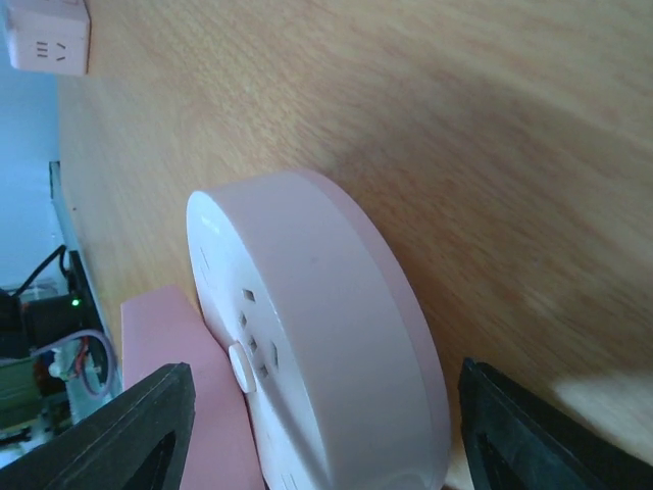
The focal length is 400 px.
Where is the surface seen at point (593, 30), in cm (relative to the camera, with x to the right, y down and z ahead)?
(4.8, -3.8, 7.1)

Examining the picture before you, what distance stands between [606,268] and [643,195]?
0.014 meters

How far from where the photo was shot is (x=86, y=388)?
1.752 ft

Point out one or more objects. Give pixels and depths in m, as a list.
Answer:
- triangular socket (173, 398): 0.093 m
- plug (327, 347): 0.069 m

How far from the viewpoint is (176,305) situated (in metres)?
0.193

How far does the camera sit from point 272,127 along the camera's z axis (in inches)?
6.03

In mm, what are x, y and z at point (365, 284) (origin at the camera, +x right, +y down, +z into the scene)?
(8, 8, 76)

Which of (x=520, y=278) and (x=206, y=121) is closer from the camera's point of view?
(x=520, y=278)

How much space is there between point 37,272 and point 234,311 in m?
0.590

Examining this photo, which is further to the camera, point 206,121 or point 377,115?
point 206,121

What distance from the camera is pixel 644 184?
0.222ft

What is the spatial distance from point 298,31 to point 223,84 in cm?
5.8

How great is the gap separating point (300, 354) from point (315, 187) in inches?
1.53

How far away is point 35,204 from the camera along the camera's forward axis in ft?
2.380

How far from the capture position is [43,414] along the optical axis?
9.555 feet

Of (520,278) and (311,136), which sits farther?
(311,136)

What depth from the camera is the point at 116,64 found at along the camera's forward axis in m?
0.309

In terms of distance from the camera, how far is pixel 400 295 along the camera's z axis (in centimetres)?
7.8
